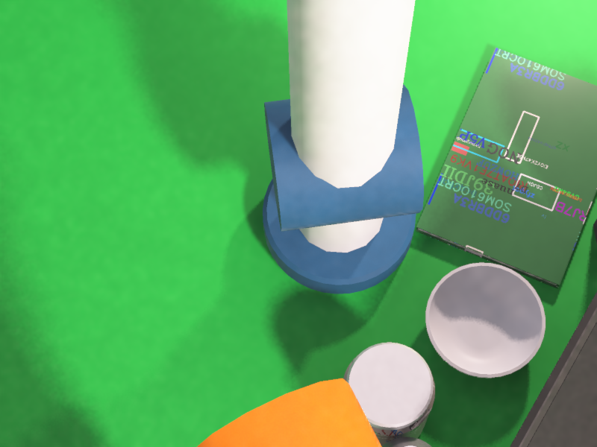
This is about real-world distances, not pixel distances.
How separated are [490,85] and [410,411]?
1.210 ft

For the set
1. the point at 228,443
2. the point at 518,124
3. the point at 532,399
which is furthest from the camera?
the point at 518,124

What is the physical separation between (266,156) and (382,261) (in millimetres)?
164

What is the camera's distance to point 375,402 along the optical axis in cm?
102.3

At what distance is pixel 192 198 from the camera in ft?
3.952

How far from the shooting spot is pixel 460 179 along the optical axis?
1197 millimetres

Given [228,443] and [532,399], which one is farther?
[532,399]

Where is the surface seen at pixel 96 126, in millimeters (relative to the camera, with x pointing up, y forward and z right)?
(95, 1232, -196)

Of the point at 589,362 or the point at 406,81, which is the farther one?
the point at 406,81

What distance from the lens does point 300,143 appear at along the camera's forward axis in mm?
967

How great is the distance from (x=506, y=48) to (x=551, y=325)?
0.287 metres

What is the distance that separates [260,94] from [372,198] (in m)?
0.273

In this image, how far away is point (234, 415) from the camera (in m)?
1.130

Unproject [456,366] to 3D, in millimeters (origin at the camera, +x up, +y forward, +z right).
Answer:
(-126, 1113, 139)

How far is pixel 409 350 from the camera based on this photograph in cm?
103.9

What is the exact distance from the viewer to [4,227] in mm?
1196

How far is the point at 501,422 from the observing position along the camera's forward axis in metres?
1.126
